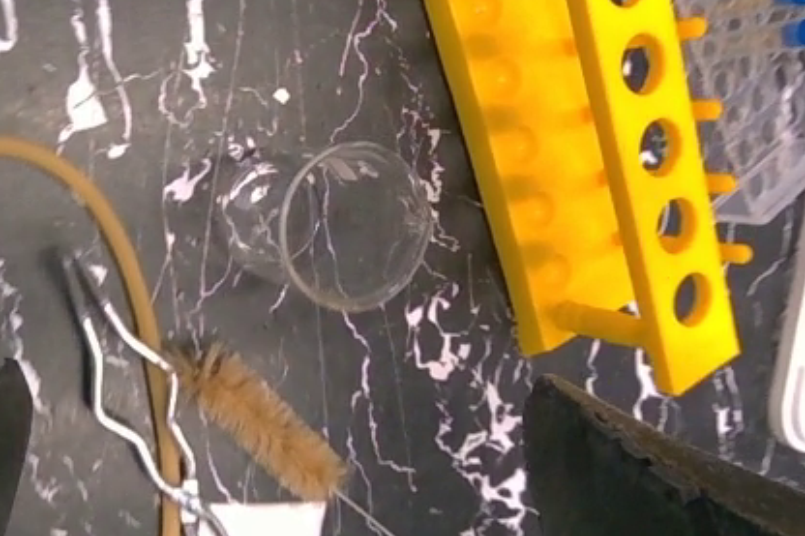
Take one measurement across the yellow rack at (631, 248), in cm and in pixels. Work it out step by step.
True size ≈ 9.3 cm
Edges: (467, 141), (685, 78)
Size in pixels = √((685 − 467)² + (141 − 78)²) = 227 px
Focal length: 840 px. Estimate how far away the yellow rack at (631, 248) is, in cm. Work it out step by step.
Distance from the camera = focal length × true size / size in pixels = 840 × 9.3 / 227 = 34.4 cm
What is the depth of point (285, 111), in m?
0.341
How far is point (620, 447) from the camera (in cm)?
10.5
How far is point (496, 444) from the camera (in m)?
0.414
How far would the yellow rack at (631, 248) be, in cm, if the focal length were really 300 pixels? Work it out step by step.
Distance from the camera = focal length × true size / size in pixels = 300 × 9.3 / 227 = 12.3 cm
